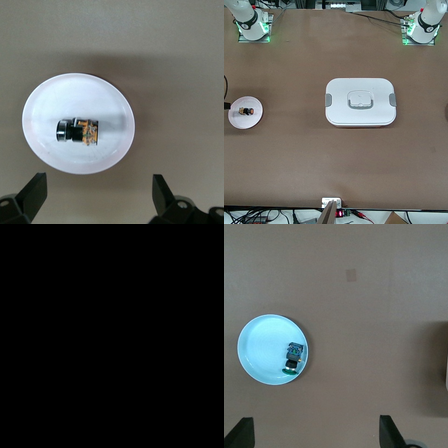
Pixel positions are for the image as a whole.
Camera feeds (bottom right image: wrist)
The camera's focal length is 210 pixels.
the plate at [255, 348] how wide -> About 18.6cm.
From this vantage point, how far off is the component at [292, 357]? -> About 52.7cm.
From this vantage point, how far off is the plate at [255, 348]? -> About 56.2cm.
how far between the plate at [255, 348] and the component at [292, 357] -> About 11.2cm.
